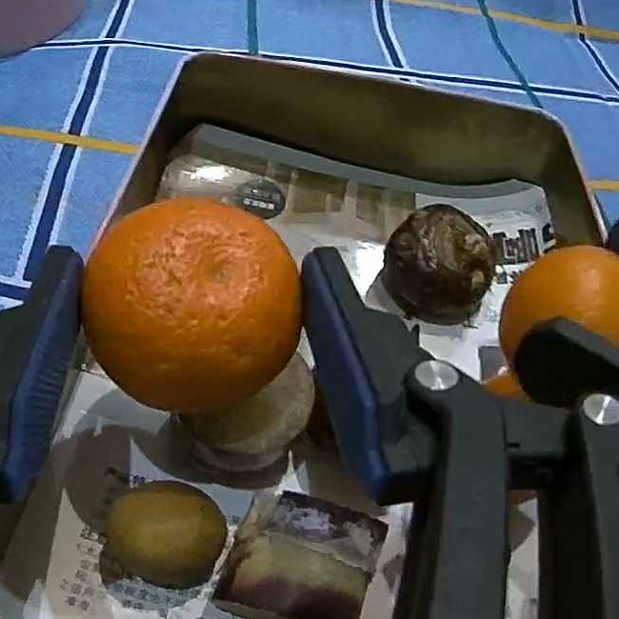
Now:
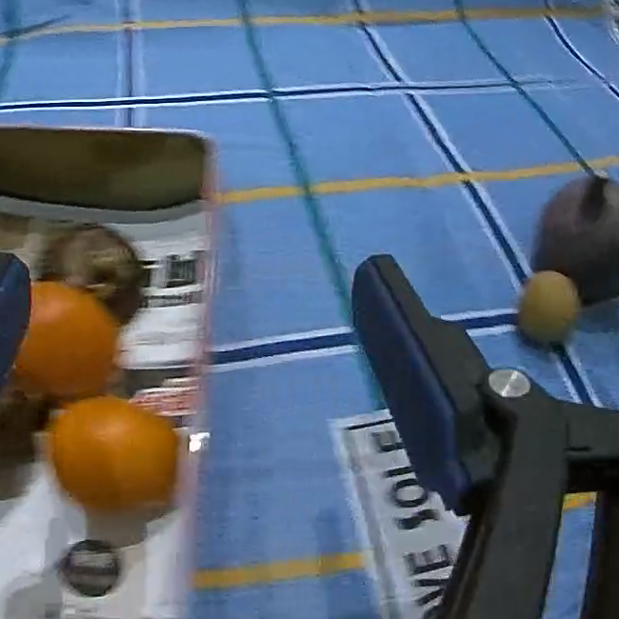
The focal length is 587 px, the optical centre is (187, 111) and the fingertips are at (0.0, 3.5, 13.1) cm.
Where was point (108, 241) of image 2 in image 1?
[464, 221]
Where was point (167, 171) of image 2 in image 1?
[485, 148]
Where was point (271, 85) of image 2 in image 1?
[524, 79]
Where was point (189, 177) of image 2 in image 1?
[509, 157]
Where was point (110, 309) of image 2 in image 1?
[473, 285]
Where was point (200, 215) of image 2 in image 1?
[522, 196]
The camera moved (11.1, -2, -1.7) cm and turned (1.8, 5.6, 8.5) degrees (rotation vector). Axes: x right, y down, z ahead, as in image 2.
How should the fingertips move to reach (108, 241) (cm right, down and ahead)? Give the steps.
In image 1: (464, 221)
Lens distortion: too large to triangulate
Depth ≈ 20.8 cm
Right of the camera = (x - centre x) × depth / focal length = (108 - 187) × 20.8 / 587 = -2.8 cm
Down from the camera = (y - centre y) × depth / focal length = (241 - 111) × 20.8 / 587 = 4.6 cm
Offset = (right, down, depth) - fingertips = (-2.8, 4.6, 20.8) - (0.0, 3.5, 13.1) = (-2.8, 1.1, 7.7) cm
Between the fingers? no
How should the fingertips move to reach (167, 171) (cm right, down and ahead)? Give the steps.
In image 1: (485, 148)
Lens distortion: too large to triangulate
Depth ≈ 23.0 cm
Right of the camera = (x - centre x) × depth / focal length = (167 - 187) × 23.0 / 587 = -0.8 cm
Down from the camera = (y - centre y) × depth / focal length = (171 - 111) × 23.0 / 587 = 2.4 cm
Offset = (right, down, depth) - fingertips = (-0.8, 2.4, 23.0) - (0.0, 3.5, 13.1) = (-0.8, -1.1, 9.9) cm
Between the fingers? no
